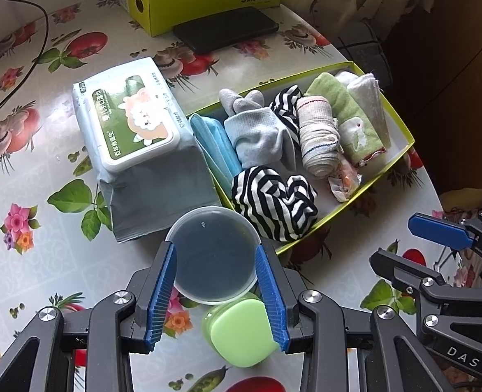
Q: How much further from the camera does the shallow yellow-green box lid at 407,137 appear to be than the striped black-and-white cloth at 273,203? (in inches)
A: 4
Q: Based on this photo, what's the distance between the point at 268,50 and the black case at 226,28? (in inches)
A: 3
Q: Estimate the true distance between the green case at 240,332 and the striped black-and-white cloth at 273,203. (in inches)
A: 4
